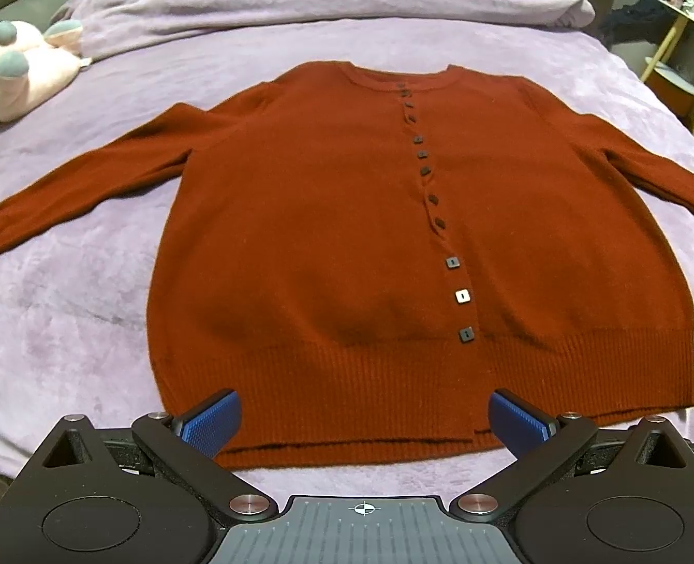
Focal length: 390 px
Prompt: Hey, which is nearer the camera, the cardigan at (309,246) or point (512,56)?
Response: Going with the cardigan at (309,246).

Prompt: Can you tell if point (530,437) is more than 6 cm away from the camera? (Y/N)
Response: Y.

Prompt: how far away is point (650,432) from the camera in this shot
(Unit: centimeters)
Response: 6.8 cm from the camera.

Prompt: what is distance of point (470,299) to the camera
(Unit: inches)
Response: Roughly 10.8 in.

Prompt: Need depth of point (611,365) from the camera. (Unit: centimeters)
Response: Approximately 24.8 cm.

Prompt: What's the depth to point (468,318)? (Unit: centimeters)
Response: It's 26.7 cm away.

